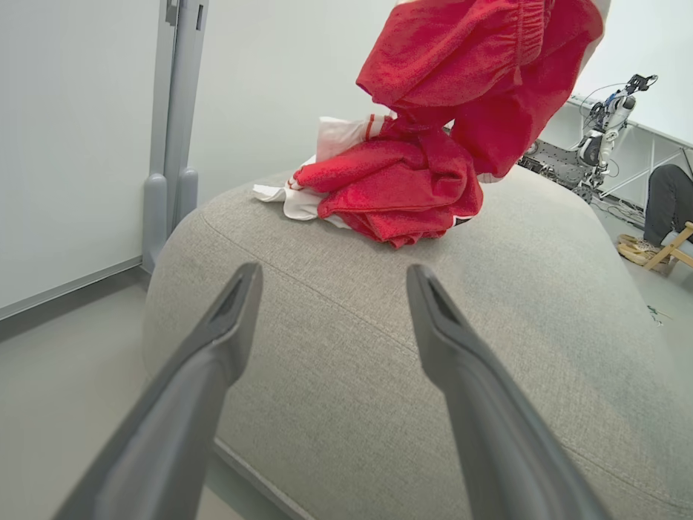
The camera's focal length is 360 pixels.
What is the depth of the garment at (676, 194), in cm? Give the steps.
True span ~ 31.8 cm
Edge pixels: (670, 164), (683, 228)
Apparent span = sqrt((683 - 670)**2 + (228 - 164)**2) = 65 px
Distance from the camera = focal length * true span / apparent span = 360 * 31.8 / 65 = 176.1 cm
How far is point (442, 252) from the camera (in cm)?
36.5
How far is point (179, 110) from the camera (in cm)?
58.5
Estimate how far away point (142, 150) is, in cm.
56.0
